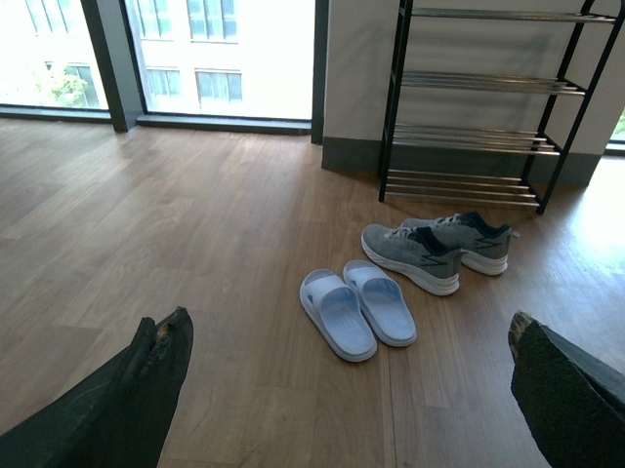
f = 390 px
Question: Camera-to-point at [404, 320] range?
(1) 110.5 cm
(2) 168.8 cm
(3) 72.3 cm
(4) 257.9 cm
Answer: 3

Question: Camera-to-point at [378, 258] range?
(1) 55.4 cm
(2) 87.4 cm
Answer: 2

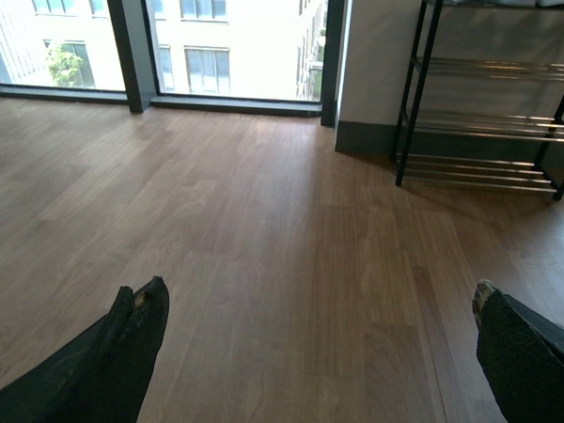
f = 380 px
Question: Camera-to-point at [116, 118] range?
(1) 258.2 cm
(2) 747.3 cm
(3) 439.3 cm
(4) 151.8 cm
Answer: 4

Question: Camera-to-point at [256, 361] range?
(1) 62.6 cm
(2) 210.7 cm
(3) 34.1 cm
(4) 114.9 cm
Answer: 1

